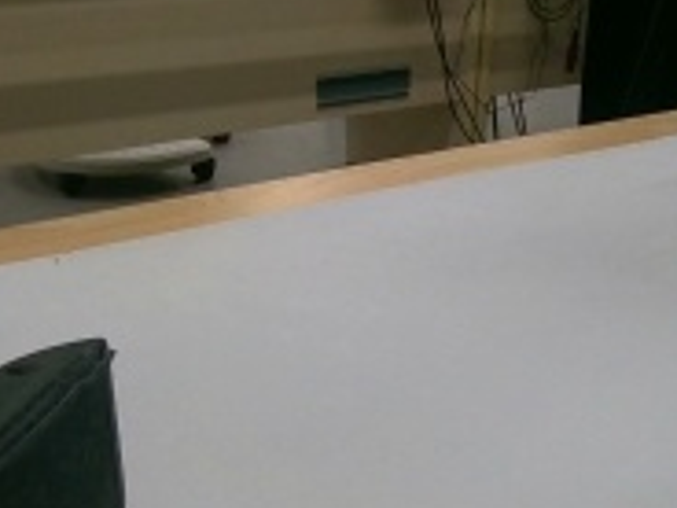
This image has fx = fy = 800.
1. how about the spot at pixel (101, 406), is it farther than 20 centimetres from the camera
no
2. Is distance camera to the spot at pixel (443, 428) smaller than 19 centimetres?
no
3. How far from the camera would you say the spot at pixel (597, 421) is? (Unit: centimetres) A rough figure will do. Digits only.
28
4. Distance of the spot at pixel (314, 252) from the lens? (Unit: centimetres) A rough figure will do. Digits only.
40
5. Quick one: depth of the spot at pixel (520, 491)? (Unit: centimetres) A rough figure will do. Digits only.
24
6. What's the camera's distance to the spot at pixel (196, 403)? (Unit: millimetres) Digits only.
289
